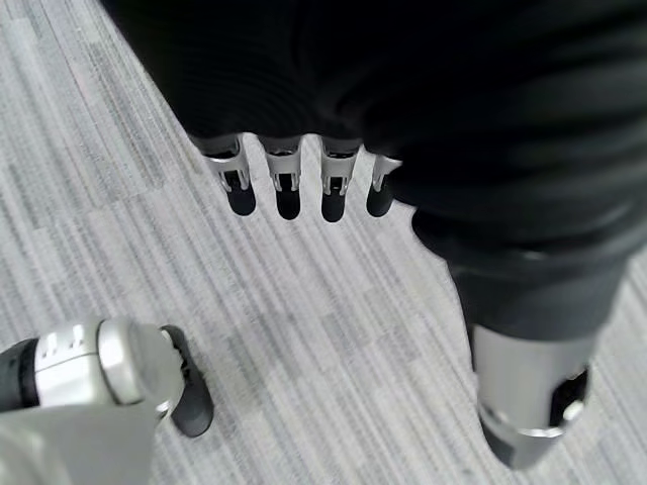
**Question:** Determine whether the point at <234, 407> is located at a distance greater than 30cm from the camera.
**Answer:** Yes

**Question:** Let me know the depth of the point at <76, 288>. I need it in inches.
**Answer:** 20.3

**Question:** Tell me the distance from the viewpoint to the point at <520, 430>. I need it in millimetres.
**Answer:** 107

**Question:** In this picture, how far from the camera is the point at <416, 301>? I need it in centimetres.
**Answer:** 64.9

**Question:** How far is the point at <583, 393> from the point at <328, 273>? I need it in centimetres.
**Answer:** 54.3

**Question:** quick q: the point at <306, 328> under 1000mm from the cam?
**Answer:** Yes

